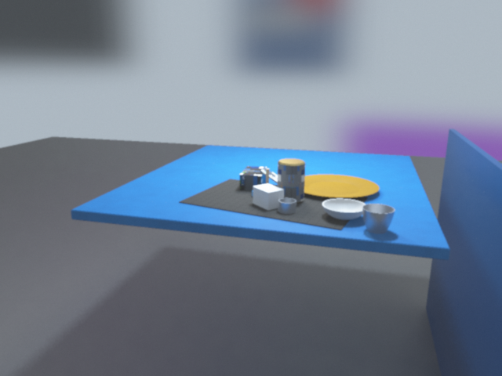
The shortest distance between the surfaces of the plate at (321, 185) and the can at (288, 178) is 0.5 inches.
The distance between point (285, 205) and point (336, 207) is 5.1 inches.
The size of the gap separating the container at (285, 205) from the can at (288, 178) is 1.3 inches.
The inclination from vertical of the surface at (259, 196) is 0°.
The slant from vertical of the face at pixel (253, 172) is 88°.
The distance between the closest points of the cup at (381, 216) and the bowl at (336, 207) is 0.6 inches.
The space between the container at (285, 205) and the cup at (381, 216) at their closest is 6.8 inches.
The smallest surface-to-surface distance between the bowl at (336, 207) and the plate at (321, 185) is 2.5 inches.
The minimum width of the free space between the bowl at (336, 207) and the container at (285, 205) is 2.6 inches.
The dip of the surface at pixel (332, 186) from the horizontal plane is 0°.
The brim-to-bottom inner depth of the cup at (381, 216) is 1.8 inches.
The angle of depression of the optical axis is 16°.
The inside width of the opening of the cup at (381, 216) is 2.7 inches.
